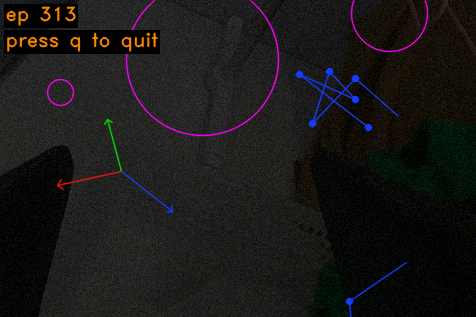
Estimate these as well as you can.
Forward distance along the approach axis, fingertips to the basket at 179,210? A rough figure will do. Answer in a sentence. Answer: Moving straight along its axis, the tool tip reaches the level of the basket at 179,210 after 0.12 m.
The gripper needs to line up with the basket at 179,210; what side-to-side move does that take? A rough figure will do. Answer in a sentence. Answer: The left-right offset of the basket at 179,210 with respect to the end effector is 0.02 m left.
